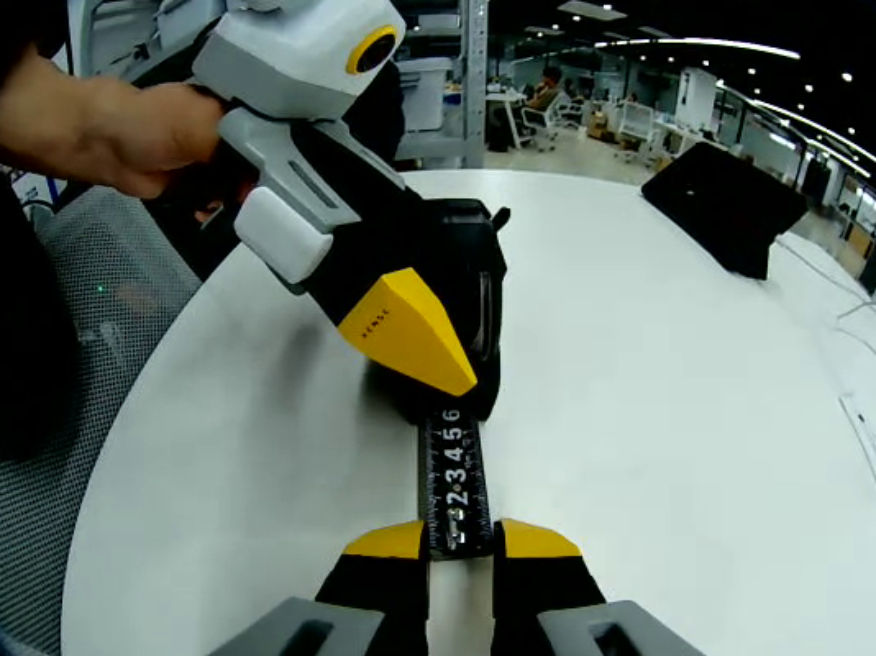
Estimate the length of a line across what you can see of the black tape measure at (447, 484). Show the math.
Physical size ≈ 2.4 cm
Opposite edges: (420, 488), (485, 479)
Apparent size = √((485 − 420)² + (488 − 479)²) = 66 px
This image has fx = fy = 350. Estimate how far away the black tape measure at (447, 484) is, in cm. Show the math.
Depth = focal length × physical size ÷ apparent size = 350 × 2.4 ÷ 66 = 12.7 cm
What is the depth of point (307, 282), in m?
0.112
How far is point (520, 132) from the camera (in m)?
3.600
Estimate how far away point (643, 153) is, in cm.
347.4
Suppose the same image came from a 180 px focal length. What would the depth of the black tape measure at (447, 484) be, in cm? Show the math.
Depth = focal length × physical size ÷ apparent size = 180 × 2.4 ÷ 66 = 6.5 cm
